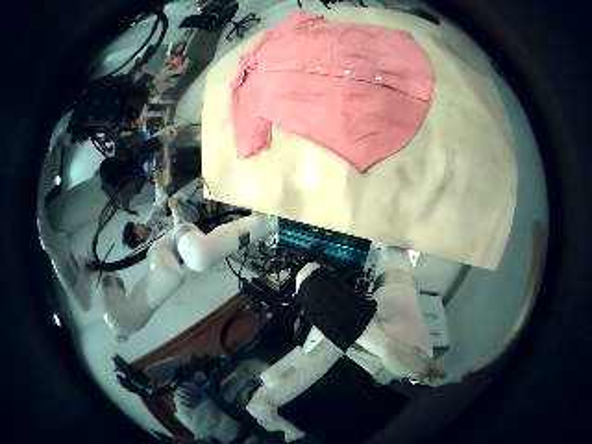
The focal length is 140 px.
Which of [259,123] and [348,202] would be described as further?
[259,123]

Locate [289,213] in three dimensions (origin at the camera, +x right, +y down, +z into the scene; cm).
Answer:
(-0.6, -1.4, 42.2)

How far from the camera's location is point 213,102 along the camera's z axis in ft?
1.571

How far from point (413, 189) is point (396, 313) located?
238 mm

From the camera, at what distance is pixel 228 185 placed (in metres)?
0.554

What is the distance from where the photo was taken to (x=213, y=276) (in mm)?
1704

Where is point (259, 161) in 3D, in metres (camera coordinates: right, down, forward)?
(-0.103, -0.183, 0.428)

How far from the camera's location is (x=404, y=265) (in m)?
0.229

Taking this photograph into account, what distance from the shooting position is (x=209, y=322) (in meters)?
1.065

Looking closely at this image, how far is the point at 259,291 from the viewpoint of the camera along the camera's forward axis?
27.1cm

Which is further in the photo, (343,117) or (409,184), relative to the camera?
(343,117)

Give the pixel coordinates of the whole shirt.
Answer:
(343, 84)

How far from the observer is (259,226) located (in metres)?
0.473

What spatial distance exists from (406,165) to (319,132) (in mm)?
210

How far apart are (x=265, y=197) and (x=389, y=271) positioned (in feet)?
1.319

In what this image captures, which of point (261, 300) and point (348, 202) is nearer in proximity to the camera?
point (261, 300)

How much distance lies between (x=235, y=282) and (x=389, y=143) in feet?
6.504

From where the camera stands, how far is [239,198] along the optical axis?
53.6cm
